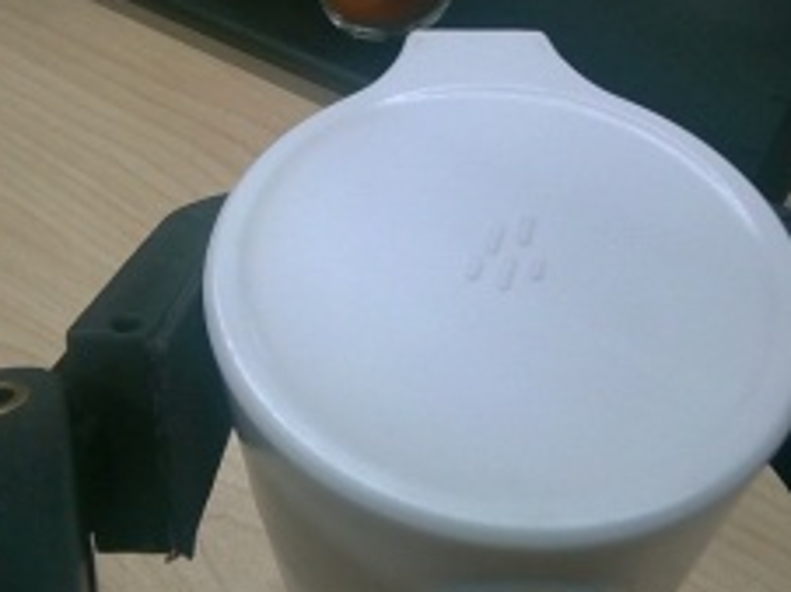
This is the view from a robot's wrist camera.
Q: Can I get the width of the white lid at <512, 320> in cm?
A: 5.6 centimeters
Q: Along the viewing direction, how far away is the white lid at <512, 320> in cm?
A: 6.9 centimeters
